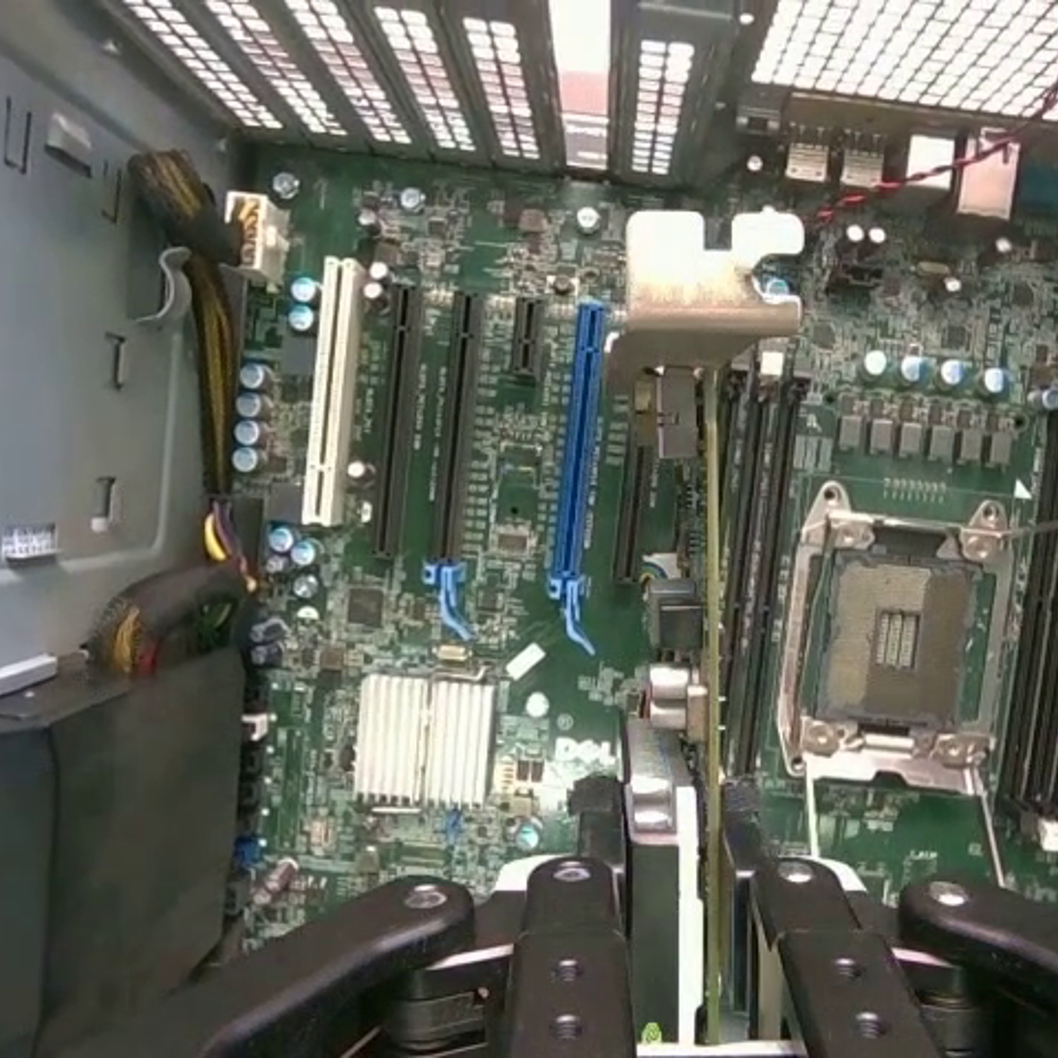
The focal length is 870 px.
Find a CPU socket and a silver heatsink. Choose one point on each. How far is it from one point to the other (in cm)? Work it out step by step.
CPU socket: pixel (889, 631), depth ≈ 30.0 cm
Silver heatsink: pixel (424, 739), depth ≈ 29.2 cm
Offset across the image ≈ 16.3 cm
Depth offset = 30.0 - 29.2 = 0.8 cm
Straight-line distance = √(offset across the image² + depth offset²) = √(16.3² + 0.8²) = 16.3 cm
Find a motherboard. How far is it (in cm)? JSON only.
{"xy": [483, 571], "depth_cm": 29.5}
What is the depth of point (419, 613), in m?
0.294
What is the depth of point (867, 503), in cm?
29.9
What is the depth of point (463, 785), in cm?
29.2
